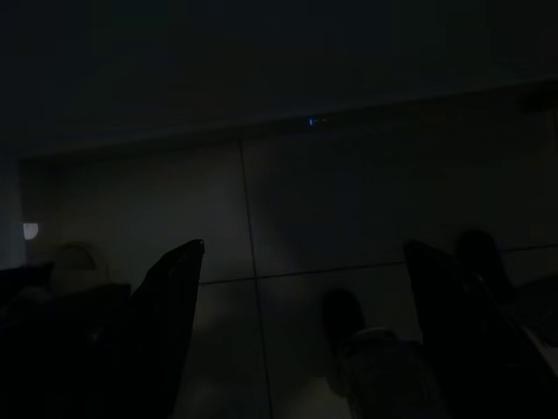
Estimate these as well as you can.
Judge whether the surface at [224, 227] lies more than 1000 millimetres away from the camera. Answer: no
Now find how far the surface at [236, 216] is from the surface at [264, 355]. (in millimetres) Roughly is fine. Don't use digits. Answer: two hundred fifty-four millimetres
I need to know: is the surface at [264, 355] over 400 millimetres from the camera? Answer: yes
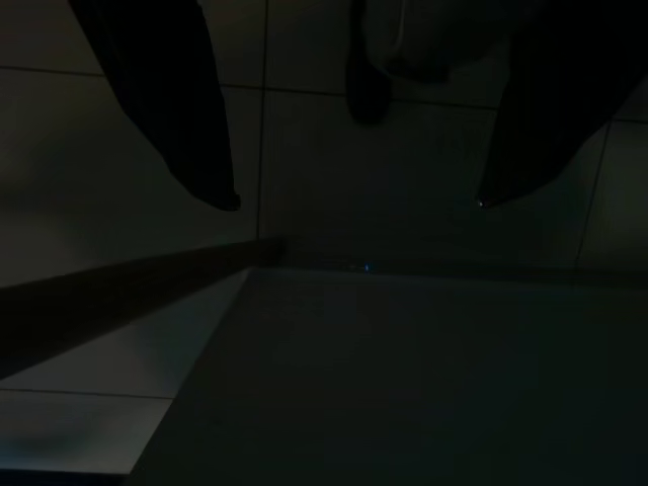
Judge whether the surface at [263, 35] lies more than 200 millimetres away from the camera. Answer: yes
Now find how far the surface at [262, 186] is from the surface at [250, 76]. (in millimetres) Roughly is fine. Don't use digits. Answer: one hundred sixty-three millimetres
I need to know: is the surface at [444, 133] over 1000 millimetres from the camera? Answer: no
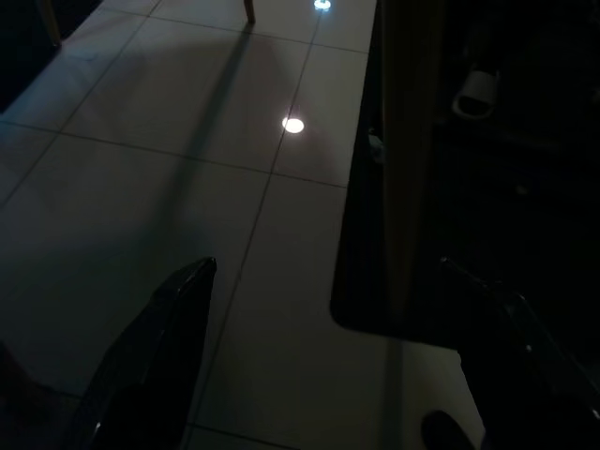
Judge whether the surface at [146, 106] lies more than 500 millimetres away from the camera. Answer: yes
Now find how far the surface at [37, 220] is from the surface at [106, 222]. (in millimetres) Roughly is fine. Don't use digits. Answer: one hundred forty-seven millimetres
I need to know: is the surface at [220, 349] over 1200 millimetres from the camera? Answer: no
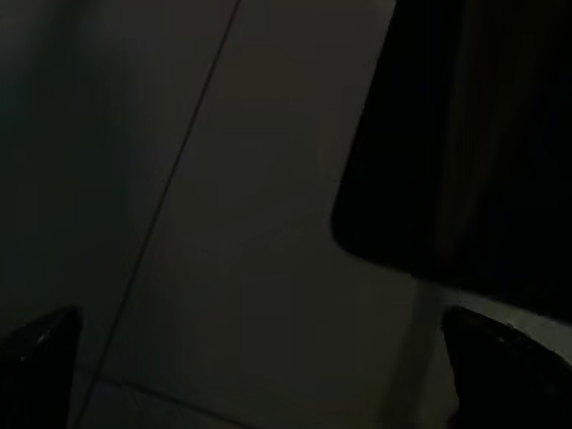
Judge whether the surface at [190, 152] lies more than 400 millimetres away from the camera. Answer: yes
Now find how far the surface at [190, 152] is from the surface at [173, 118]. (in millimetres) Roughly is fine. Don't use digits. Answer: forty-nine millimetres
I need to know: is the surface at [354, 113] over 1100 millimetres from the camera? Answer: no
